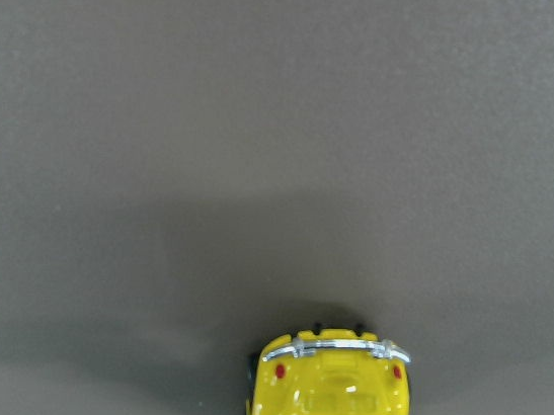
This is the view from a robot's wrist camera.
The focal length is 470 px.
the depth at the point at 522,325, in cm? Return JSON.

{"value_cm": 15}

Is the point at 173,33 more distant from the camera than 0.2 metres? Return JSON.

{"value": false}

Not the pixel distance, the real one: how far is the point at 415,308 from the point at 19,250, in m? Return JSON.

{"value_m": 0.12}

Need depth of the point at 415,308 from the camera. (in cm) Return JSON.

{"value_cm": 15}

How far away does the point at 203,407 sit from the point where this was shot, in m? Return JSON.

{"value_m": 0.17}

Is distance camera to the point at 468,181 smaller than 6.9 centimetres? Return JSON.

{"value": false}

